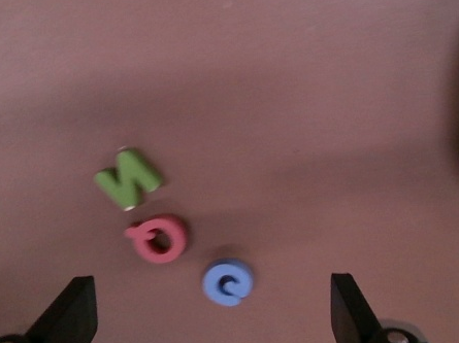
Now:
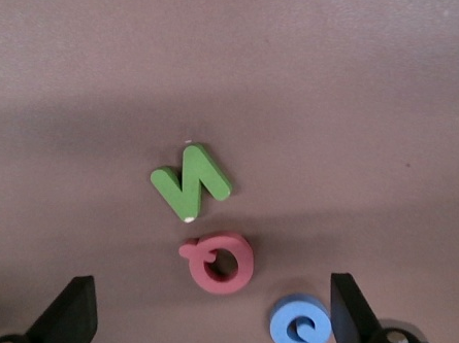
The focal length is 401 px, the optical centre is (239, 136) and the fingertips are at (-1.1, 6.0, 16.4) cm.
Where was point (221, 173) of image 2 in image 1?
[150, 171]
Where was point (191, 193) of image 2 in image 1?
[128, 188]
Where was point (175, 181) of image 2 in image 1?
[114, 180]
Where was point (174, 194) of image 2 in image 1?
[115, 189]
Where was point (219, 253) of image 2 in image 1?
[157, 232]
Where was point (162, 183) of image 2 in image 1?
[104, 182]
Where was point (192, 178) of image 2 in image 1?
[127, 176]
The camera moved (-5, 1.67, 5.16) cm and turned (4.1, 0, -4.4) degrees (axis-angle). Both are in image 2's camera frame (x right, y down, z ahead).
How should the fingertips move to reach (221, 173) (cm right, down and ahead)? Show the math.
Same point in image 1: (150, 171)
Lens distortion: small
Without the rotation = (150, 171) rotated by (-4.1, 0, 4.4) degrees = (146, 193)
Parallax in x = 146 - 221 = -75 px
Pixels from centre = 146 - 239 = -93 px
Depth = (focal length * move right - pixels from centre * move ahead) / parallax = (401 * (-5) - (-93) * 5.16) / (-75) = (-2005 - (-479.88)) / (-75) = -1525.12 / (-75) = 20.3 cm
Right of the camera = (x - centre x) * depth / focal length = (221 - 239) * 20.3 / 401 = -0.9 cm
Down from the camera = (y - centre y) * depth / focal length = (173 - 136) * 20.3 / 401 = 1.9 cm
From the fingertips = (right, down, depth) - fingertips = (-0.9, 1.9, 20.3) - (-1.1, 6.0, 16.4) = (0.2, -4.1, 3.9) cm
Between the fingers? no
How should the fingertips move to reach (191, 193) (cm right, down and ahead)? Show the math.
Same point in image 1: (128, 188)
Lens distortion: small
Without the rotation = (128, 188) rotated by (-4.1, 0, 4.4) degrees = (122, 209)
Parallax in x = 122 - 191 = -69 px
Pixels from centre = 122 - 239 = -117 px
Depth = (focal length * move right - pixels from centre * move ahead) / parallax = (401 * (-5) - (-117) * 5.16) / (-69) = (-2005 - (-603.72)) / (-69) = -1401.28 / (-69) = 20.3 cm
Right of the camera = (x - centre x) * depth / focal length = (191 - 239) * 20.3 / 401 = -2.4 cm
Down from the camera = (y - centre y) * depth / focal length = (193 - 136) * 20.3 / 401 = 2.9 cm
From the fingertips = (right, down, depth) - fingertips = (-2.4, 2.9, 20.3) - (-1.1, 6.0, 16.4) = (-1.3, -3.1, 3.9) cm
Between the fingers? no
